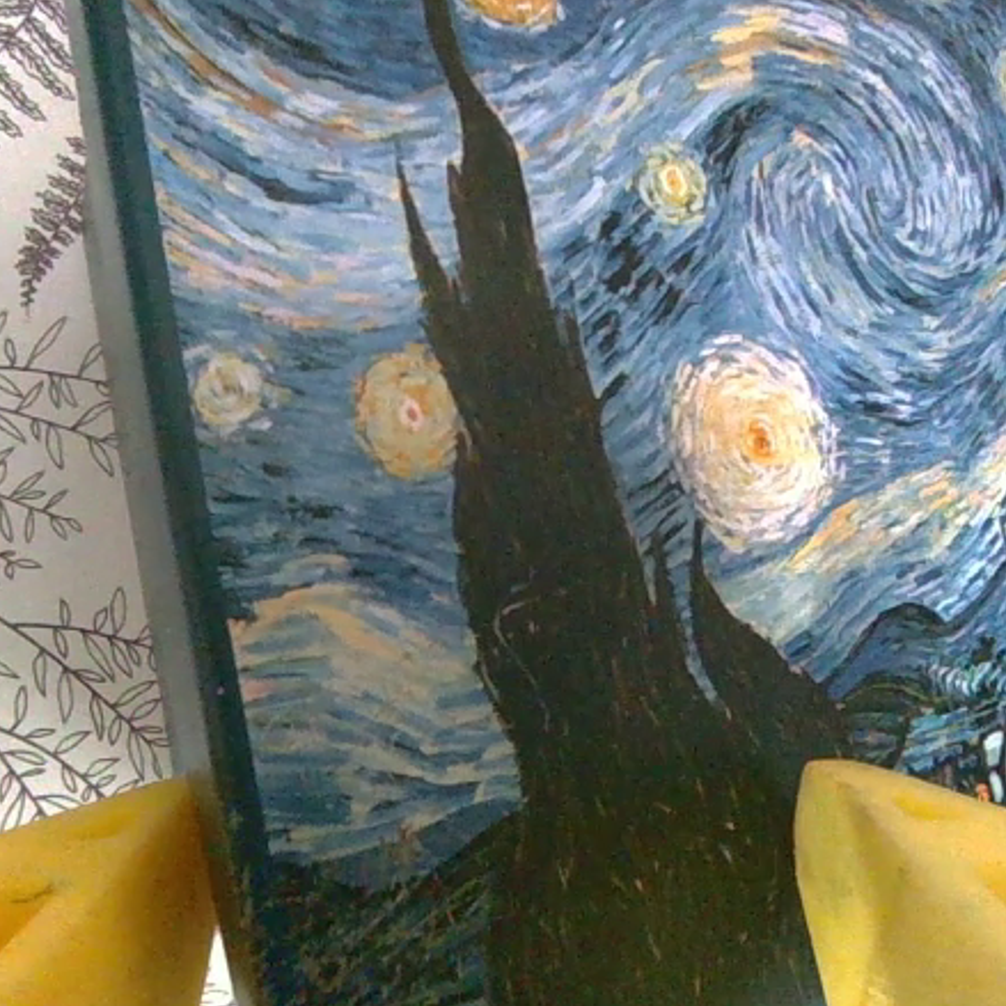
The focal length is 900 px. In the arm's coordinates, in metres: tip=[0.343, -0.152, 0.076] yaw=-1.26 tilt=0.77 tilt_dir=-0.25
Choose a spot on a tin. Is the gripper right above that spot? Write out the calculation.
Tin: pixel (667, 356)
Spot straight below the gripper: (508, 818)
Offset right in the image ≈ 0.012 m
Offset up in the image ≈ 0.048 m
Image right, in the arm's axes = (cos(yaw), sin(yaw)) = (cos(-1.26), sin(-1.26)) = (0.306, -0.952)
Image up, in the arm's axes = (-sin(yaw), cos(yaw)) = (0.952, 0.306)
Move = offset right · image right + offset up · image up = 0.012 · (0.306, -0.952) + 0.048 · (0.952, 0.306) = (0.049, 0.003) m
Target = tip + move = (0.343, -0.152) + (0.049, 0.003) = (0.392, -0.149) m
Length of the move = √(0.049² + 0.003²) = 0.049 m
Lined up (within 0.02 m)? 0.049 ≥ 0.02, so no
